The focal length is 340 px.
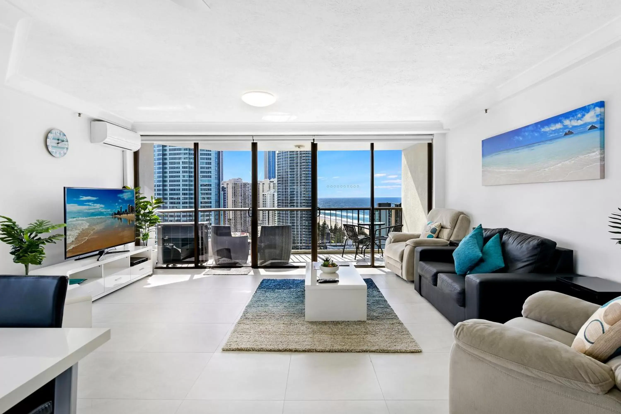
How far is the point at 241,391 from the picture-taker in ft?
6.81

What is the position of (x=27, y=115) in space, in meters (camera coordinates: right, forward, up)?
(-2.89, 3.45, 0.93)

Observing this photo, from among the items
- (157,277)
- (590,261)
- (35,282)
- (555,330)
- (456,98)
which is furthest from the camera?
(157,277)

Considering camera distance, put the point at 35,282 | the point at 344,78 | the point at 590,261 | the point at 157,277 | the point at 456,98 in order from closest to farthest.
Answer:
the point at 35,282
the point at 590,261
the point at 344,78
the point at 456,98
the point at 157,277

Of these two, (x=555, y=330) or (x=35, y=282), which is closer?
(x=35, y=282)

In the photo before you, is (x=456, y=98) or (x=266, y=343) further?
(x=456, y=98)

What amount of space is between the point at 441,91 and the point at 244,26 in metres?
2.38

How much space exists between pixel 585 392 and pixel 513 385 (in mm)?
257

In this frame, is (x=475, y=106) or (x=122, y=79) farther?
(x=475, y=106)

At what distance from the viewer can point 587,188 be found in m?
2.70

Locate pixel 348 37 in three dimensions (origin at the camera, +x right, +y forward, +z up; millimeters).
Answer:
(280, 2482, 1244)

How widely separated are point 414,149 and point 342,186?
138 centimetres

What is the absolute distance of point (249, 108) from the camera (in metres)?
4.39

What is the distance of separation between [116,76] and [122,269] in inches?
99.4

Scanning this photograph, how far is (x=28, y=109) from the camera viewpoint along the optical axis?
3463mm

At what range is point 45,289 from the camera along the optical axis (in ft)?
4.78

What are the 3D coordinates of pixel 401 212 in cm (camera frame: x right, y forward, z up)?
(155, 580, -9)

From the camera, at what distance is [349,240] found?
5.93m

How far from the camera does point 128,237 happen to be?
473 centimetres

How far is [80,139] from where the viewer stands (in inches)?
168

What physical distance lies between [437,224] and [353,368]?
3041 millimetres

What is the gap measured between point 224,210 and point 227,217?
13 cm

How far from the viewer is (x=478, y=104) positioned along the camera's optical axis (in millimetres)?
4145
